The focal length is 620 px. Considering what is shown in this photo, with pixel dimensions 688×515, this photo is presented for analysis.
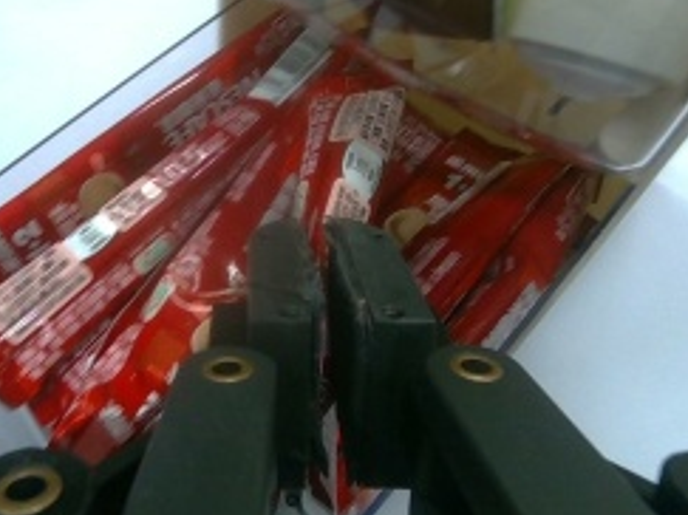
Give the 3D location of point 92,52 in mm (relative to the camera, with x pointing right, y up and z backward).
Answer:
(-124, 101, -285)

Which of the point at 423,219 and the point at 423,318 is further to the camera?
the point at 423,219

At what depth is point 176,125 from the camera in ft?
0.57

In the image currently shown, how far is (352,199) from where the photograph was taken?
12.2cm

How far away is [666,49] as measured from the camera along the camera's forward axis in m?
0.11

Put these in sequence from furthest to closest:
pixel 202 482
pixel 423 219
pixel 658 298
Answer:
pixel 658 298, pixel 423 219, pixel 202 482

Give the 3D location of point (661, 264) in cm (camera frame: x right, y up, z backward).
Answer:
(12.3, -0.2, -26.2)

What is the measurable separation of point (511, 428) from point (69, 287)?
0.392 ft

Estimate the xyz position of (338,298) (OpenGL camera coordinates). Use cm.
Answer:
(-0.1, -0.6, -9.0)

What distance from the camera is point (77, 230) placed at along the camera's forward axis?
0.502ft

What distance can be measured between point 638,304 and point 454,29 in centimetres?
16.2

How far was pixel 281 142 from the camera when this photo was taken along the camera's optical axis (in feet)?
0.55

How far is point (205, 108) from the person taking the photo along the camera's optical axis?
178mm

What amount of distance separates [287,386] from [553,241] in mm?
102

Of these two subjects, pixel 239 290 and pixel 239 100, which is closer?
pixel 239 290

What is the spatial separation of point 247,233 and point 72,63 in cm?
18.3

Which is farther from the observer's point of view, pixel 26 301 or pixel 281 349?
pixel 26 301

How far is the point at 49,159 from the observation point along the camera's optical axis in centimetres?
15.5

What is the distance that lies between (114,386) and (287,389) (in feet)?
0.25

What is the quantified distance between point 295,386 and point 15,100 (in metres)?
0.24

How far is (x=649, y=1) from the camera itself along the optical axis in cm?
11.0

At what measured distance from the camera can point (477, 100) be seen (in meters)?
0.13

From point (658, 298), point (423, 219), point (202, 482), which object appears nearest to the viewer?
point (202, 482)
